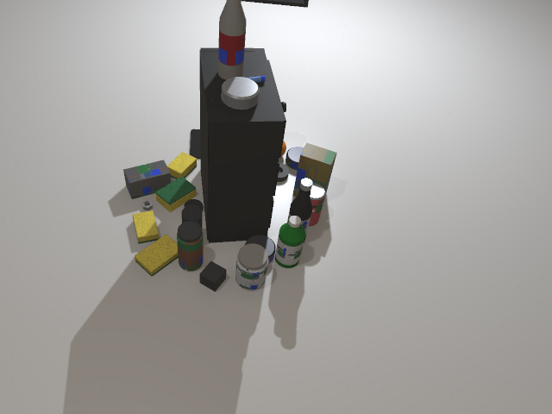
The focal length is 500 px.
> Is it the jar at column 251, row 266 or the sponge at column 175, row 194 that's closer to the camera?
The jar.
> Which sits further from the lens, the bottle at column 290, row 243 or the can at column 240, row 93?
The bottle.
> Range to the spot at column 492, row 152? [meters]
1.79 metres.
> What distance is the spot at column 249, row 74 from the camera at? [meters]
1.21 metres.
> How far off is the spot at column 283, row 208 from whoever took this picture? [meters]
1.50 metres.
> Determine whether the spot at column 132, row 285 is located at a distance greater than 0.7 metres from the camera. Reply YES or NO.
YES.
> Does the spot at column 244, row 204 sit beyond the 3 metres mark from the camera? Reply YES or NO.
NO.
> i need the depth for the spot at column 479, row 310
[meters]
1.33 metres.
